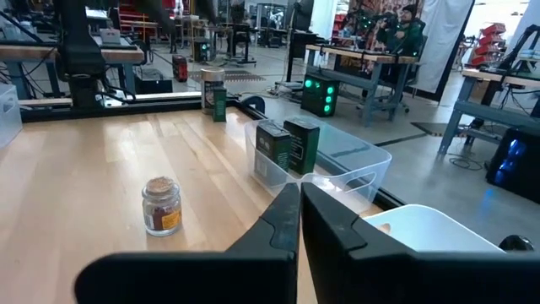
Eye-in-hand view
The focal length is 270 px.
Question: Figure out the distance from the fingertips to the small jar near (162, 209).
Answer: 0.231 meters.

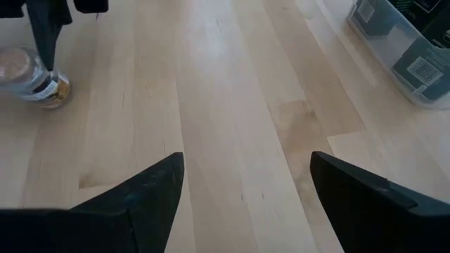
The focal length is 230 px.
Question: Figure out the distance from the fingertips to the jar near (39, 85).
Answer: 0.205 meters.

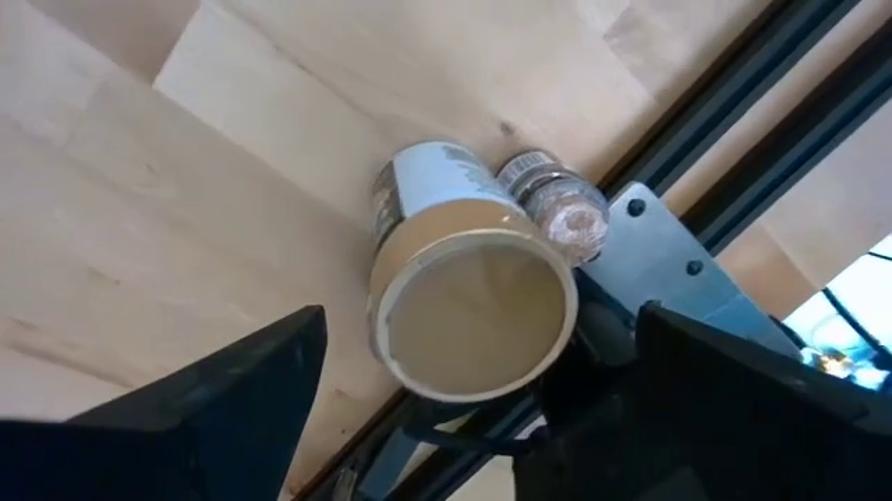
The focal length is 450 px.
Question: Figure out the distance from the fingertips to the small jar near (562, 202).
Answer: 0.081 meters.

